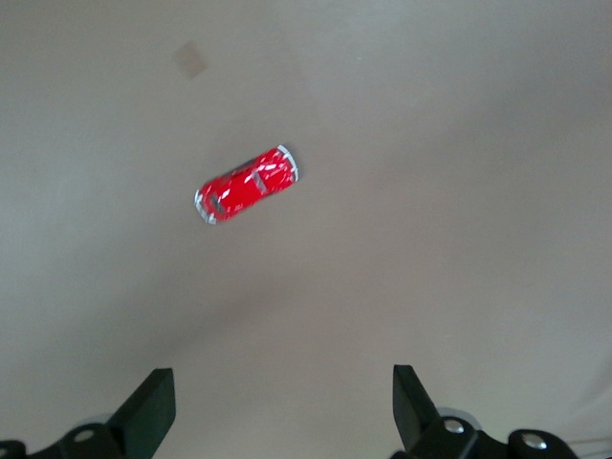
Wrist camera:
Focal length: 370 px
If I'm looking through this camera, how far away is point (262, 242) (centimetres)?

44.6 cm

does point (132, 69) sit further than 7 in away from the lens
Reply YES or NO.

YES

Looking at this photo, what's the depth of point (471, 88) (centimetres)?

42.5 cm

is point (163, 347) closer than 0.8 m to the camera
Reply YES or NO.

YES

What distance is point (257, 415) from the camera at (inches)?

20.3 in

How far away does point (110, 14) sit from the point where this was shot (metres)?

0.361 m

